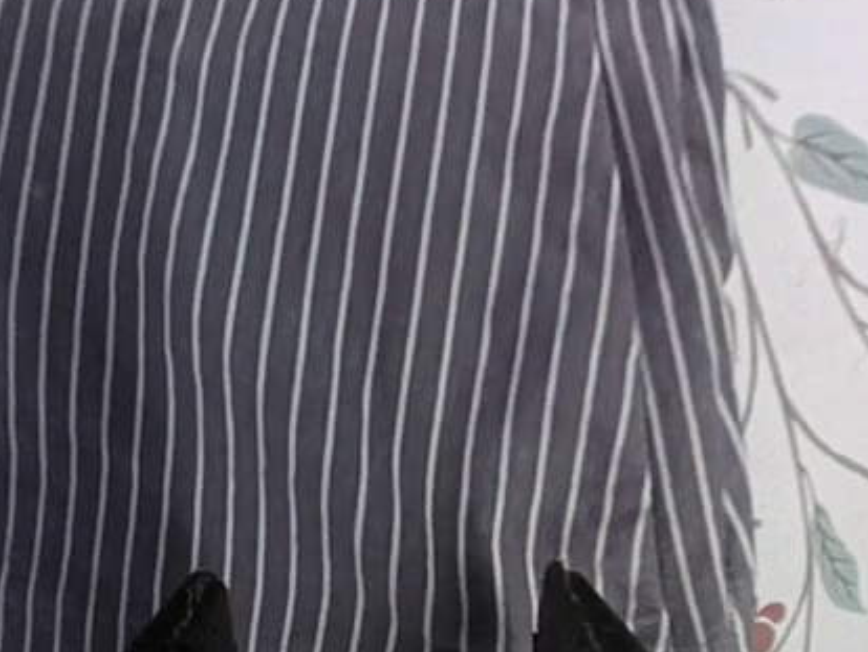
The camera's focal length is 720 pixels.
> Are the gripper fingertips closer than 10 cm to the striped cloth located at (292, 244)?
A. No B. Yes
B.
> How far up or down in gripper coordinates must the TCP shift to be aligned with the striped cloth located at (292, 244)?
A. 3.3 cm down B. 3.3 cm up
B.
